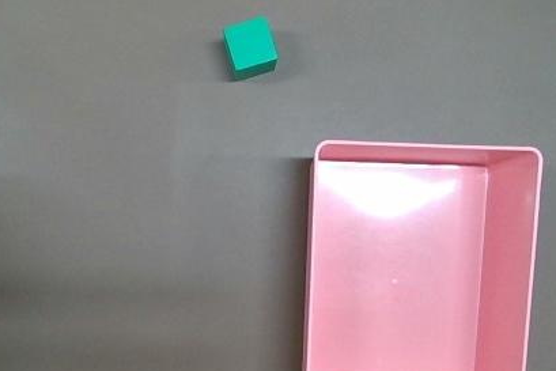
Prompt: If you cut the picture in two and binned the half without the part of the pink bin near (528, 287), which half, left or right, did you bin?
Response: left

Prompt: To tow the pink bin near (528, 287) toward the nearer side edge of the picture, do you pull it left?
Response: no

